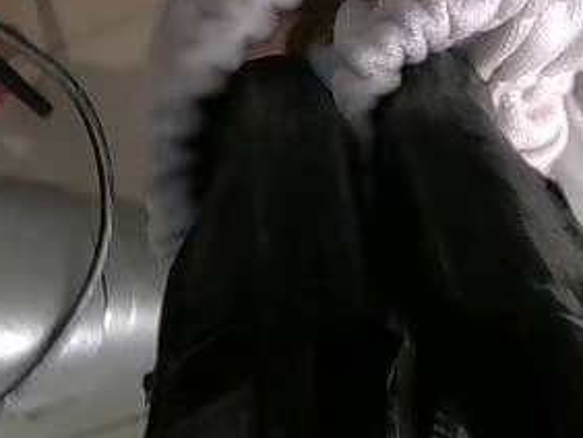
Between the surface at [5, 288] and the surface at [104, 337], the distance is 4.4 centimetres.
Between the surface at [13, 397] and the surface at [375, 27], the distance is 26.0 centimetres.
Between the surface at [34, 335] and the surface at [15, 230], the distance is 3.6 centimetres.
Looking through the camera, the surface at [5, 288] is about 28.2 centimetres away.
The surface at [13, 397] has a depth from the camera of 29.9 centimetres.
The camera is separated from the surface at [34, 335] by 28.9 centimetres.
